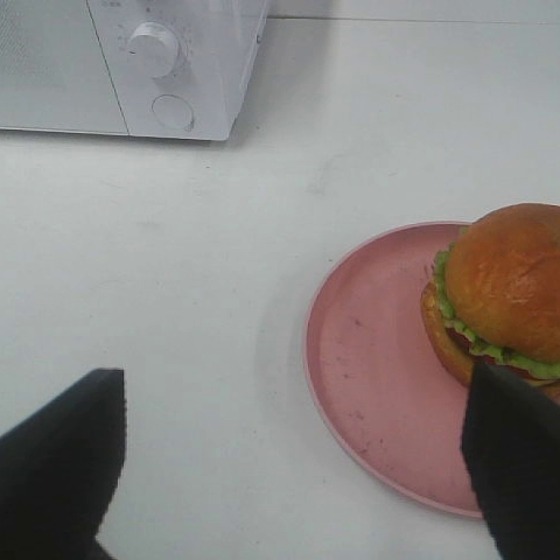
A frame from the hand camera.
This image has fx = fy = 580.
<question>Give the along-axis distance from the fingertip plane to the glossy golden-bunned burger near x=536, y=298. Say it as you would aloud.</question>
<answer>Eighteen centimetres</answer>
<question>Does the glossy golden-bunned burger near x=536, y=298 sit on the left-hand side of the gripper in this picture? Reply YES or NO.</question>
<answer>NO</answer>
